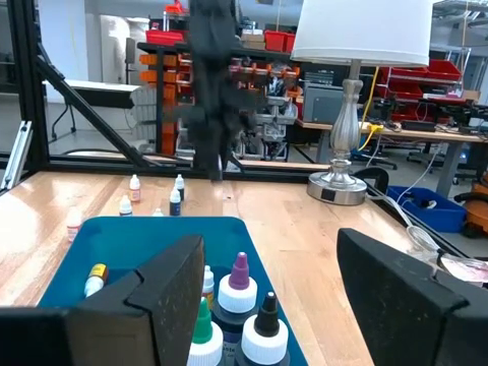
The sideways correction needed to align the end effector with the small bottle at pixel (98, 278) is 0.164 meters to the left.
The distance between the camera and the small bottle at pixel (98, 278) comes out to 0.355 meters.
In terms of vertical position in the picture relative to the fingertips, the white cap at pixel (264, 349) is further down.
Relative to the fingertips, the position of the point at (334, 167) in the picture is higher.
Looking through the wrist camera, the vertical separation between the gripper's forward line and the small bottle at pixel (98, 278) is 0.165 meters down.
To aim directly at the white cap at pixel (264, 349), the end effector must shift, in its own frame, down.
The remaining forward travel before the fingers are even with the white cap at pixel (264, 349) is 0.048 meters.
